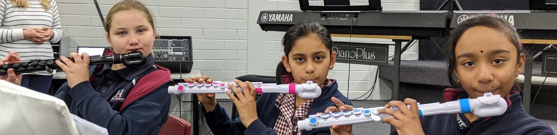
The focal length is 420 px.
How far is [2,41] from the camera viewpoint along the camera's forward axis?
2.67 metres

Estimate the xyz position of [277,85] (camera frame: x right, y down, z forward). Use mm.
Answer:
(-2, 59, 1354)

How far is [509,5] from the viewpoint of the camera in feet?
14.3

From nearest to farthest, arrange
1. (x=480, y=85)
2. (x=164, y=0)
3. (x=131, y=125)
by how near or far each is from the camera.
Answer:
(x=480, y=85), (x=131, y=125), (x=164, y=0)

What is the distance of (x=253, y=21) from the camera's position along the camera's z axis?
4488mm

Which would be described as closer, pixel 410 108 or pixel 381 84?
pixel 410 108

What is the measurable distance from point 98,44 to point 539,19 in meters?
3.83

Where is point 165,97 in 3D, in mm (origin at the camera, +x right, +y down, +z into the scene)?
(-380, 102, 1414)

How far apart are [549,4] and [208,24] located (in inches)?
126

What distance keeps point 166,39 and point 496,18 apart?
254cm

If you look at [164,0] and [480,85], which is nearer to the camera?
[480,85]

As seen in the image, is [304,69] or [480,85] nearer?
[480,85]

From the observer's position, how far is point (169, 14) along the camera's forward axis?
171 inches

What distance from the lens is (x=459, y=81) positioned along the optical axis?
114 centimetres

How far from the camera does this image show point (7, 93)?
1.97 feet

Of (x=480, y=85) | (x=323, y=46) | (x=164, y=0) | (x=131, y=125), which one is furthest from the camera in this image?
(x=164, y=0)

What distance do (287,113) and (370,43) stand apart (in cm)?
105

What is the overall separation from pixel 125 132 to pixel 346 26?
4.64 feet

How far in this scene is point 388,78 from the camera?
4.63 metres

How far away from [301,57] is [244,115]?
315 millimetres

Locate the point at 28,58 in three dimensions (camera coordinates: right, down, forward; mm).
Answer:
(-1623, -57, 2721)

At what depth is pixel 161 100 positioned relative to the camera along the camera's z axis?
1394 mm

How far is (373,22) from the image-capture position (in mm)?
2262
